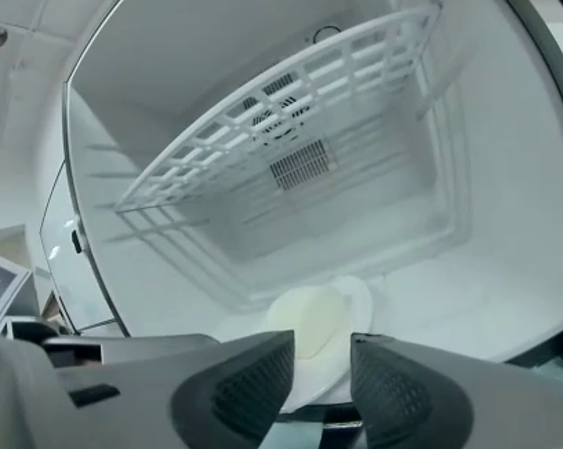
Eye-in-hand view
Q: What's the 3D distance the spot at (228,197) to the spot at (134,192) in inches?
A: approximately 6.6 in
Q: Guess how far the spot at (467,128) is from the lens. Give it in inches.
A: approximately 4.6 in
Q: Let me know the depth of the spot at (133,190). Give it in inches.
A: approximately 7.7 in
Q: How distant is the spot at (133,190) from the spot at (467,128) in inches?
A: approximately 12.2 in
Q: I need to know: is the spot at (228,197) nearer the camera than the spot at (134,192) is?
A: no
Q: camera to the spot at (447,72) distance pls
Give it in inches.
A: approximately 4.2 in
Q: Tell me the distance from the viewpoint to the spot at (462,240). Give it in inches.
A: approximately 7.6 in
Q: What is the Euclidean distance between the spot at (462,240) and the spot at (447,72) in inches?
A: approximately 7.4 in
